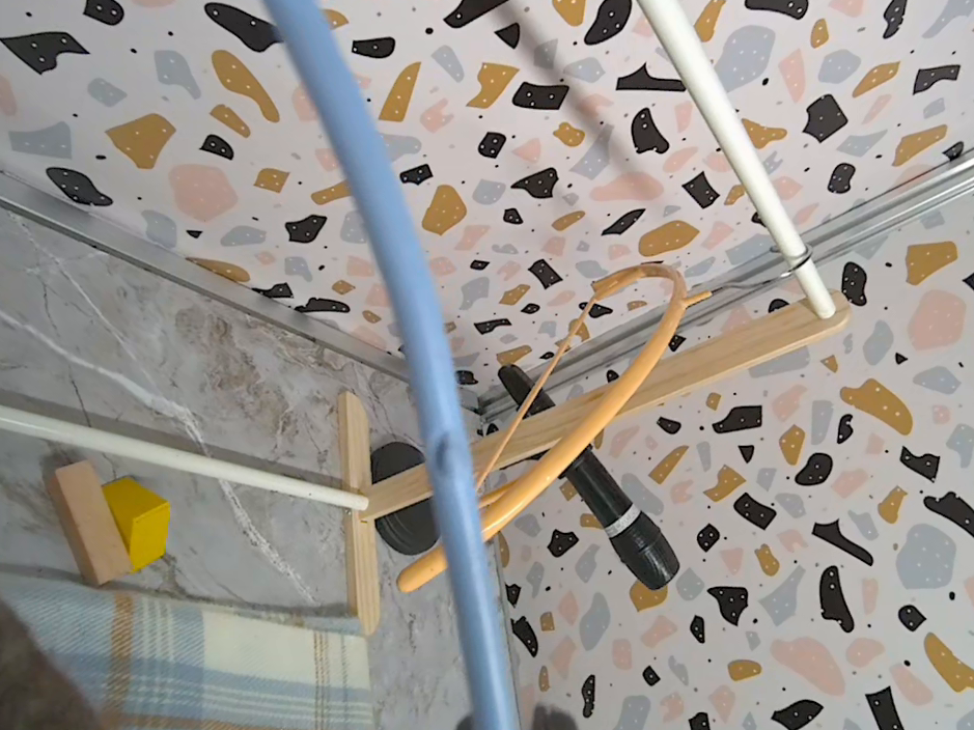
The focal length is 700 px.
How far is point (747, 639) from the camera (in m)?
0.731
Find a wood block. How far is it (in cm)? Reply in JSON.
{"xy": [73, 483], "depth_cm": 43.9}
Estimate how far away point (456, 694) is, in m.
0.689
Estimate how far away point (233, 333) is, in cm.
61.2
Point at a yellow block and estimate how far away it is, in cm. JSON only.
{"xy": [142, 514], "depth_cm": 45.7}
